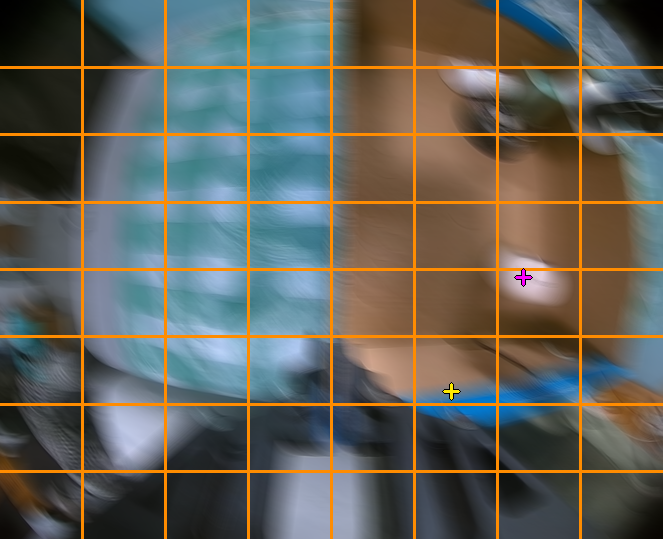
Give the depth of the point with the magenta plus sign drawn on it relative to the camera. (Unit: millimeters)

I'd say 160 millimeters.

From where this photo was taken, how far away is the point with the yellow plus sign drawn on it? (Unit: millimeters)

Close to 109 millimeters.

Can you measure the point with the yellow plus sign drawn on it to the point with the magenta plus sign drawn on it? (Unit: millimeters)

I get 121 millimeters.

